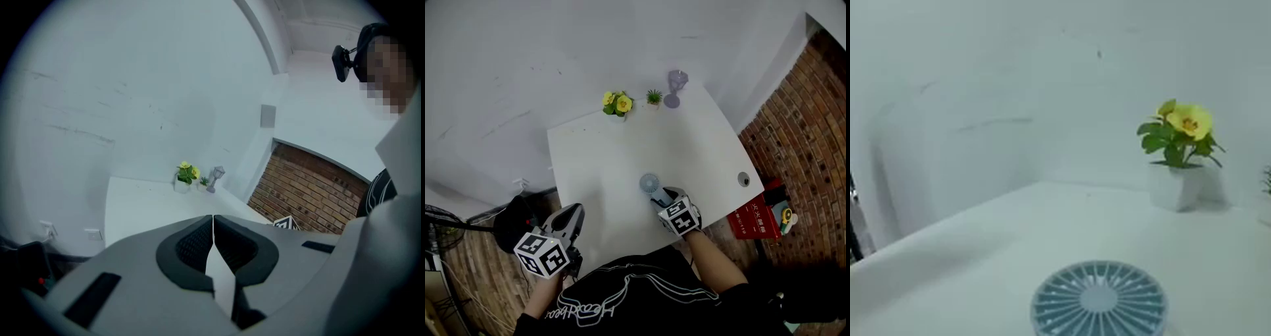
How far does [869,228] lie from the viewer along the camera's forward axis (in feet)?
4.221

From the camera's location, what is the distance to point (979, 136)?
0.674 meters

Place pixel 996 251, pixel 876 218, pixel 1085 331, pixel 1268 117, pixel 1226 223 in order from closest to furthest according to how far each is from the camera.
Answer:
pixel 1085 331
pixel 996 251
pixel 1226 223
pixel 1268 117
pixel 876 218

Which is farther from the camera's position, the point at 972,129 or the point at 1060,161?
the point at 972,129

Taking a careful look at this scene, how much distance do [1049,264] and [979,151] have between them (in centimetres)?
51.2

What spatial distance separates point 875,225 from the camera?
1260mm

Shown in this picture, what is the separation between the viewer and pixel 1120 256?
0.236 m

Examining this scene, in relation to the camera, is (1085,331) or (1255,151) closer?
(1085,331)

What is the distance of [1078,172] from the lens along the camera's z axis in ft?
1.767

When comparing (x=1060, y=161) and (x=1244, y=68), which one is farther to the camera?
(x=1060, y=161)

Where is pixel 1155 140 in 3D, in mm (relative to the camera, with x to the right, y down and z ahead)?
(131, -44, 346)

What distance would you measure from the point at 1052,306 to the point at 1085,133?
17.34 inches

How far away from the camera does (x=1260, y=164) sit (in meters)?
0.346

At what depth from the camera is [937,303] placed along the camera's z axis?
0.608ft

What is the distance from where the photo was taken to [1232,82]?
361 mm

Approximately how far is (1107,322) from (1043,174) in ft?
1.651

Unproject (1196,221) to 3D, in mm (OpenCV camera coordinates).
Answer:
(188, 65, 309)

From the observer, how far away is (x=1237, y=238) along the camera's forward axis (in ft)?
0.835

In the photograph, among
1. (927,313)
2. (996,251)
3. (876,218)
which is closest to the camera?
(927,313)

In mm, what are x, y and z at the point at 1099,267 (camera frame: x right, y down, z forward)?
(19, 48, 114)

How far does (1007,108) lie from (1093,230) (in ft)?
1.334

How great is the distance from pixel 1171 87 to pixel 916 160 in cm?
82.5

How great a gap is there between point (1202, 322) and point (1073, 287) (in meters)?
0.111
